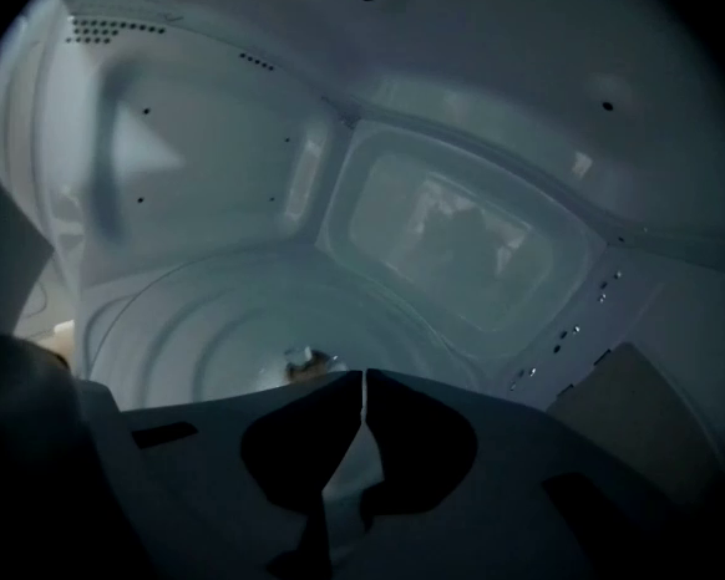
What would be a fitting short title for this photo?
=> Gripper inside a microwave
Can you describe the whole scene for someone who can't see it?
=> A wide-angle camera looks into a dim, pale-walled cavity that looks like the inside of a microwave, with a round glass plate on its floor and a small brownish part near the middle of the plate. The walls have rounded recessed panels and small holes. The dark jaws of a gripper reach in from the bottom of the view.
How far away does the small brownish hub at 297,361 sit from the point where this was shot? No need to be exact.
=> Approx. 5 inches.
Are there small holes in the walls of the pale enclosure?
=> Yes, there are several.
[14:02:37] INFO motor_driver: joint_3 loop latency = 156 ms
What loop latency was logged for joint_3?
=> 156 ms
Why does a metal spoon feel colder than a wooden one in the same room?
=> Metal conducts heat away from your hand faster than wood does.
